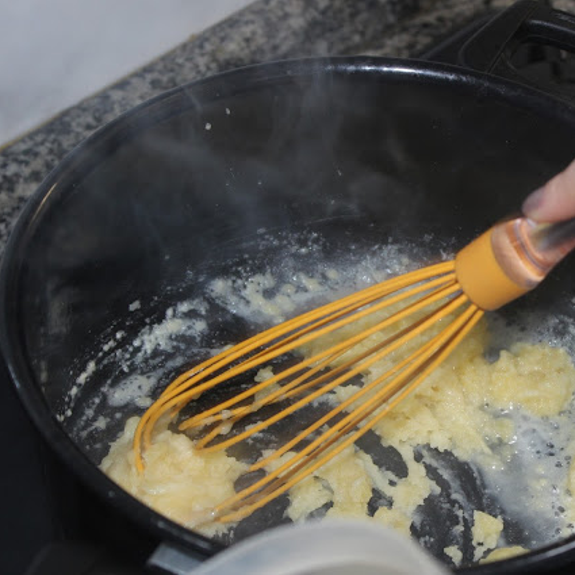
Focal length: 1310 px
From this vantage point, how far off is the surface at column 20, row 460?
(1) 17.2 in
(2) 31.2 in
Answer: (1)
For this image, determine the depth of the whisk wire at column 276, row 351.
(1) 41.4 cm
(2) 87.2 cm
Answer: (1)
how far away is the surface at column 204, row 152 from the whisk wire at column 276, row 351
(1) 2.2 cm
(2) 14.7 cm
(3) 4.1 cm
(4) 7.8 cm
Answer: (4)
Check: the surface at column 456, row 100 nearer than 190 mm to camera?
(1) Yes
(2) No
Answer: (2)
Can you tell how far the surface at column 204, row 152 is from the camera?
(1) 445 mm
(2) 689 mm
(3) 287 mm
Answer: (1)
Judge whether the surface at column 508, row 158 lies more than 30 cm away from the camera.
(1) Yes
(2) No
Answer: (1)
